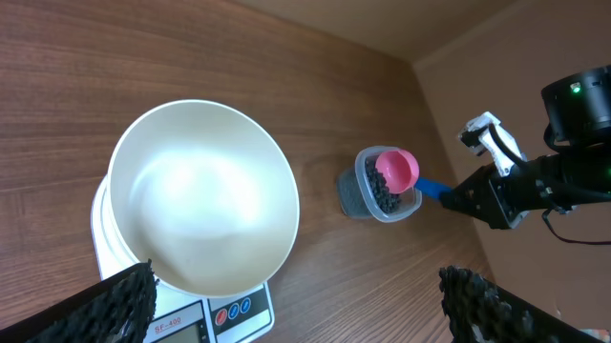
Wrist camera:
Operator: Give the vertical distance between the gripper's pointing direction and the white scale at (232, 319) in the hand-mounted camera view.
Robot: Down: 20.0 centimetres.
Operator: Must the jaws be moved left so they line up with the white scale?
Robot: Yes.
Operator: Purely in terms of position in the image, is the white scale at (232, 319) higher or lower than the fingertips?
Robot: Lower.
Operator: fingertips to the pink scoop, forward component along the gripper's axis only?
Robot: About 38.6 centimetres.
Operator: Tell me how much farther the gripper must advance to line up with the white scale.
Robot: About 14.4 centimetres.
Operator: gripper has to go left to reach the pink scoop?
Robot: No.
